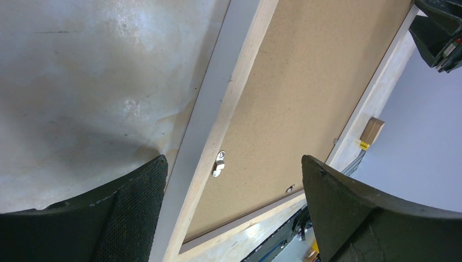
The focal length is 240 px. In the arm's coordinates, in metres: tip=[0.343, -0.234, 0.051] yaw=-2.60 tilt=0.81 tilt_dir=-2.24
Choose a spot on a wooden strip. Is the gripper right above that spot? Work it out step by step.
Wooden strip: pixel (249, 15)
Where the gripper would land: (219, 151)
Error right in the image ≈ 0.025 m
Error up in the image ≈ 0.080 m
Image right, in the arm's axes = (cos(yaw), sin(yaw)) = (cos(-2.60), sin(-2.60)) = (-0.857, -0.516)
Image up, in the arm's axes = (-sin(yaw), cos(yaw)) = (0.516, -0.857)
Move = error right * image right + error up * image up = 0.025 * (-0.857, -0.516) + 0.080 * (0.516, -0.857) = (0.020, -0.081) m
New position = tip + move = (0.343, -0.234) + (0.020, -0.081) = (0.363, -0.315) m
Length of the move = sqrt(0.020^2 + (-0.081)^2) = 0.083 m
Lined up (within 0.02 m)? 0.083 >= 0.02, so no
